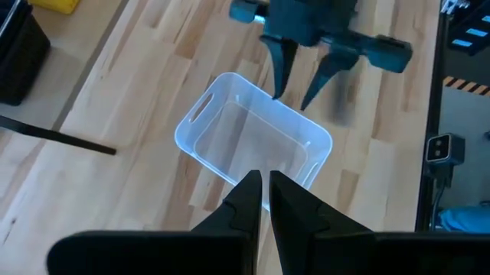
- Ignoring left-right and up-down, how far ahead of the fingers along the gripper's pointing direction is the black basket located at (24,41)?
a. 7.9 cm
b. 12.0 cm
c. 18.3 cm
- c.
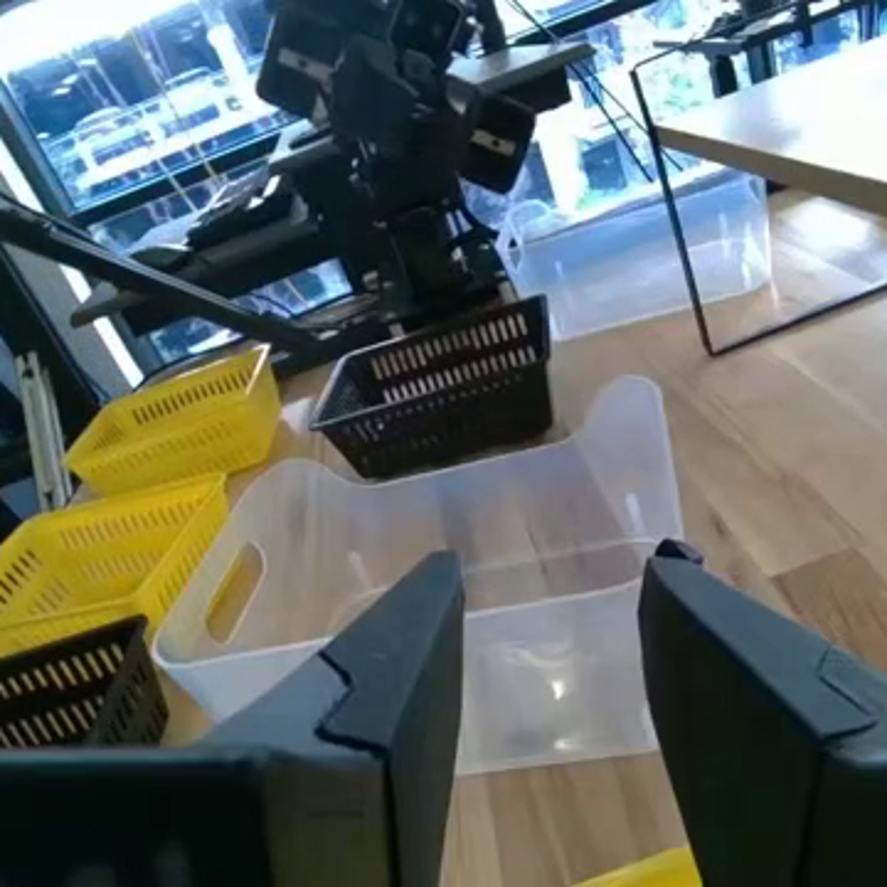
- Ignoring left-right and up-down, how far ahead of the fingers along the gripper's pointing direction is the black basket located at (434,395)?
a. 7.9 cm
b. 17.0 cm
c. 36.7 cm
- c.
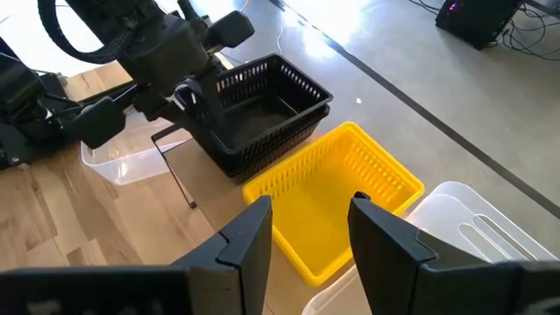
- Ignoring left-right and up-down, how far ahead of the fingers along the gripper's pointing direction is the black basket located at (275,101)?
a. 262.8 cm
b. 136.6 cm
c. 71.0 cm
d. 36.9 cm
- d.
